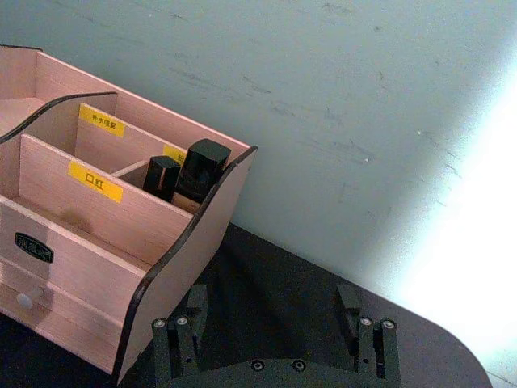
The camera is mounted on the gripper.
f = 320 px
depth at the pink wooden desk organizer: 0.20m
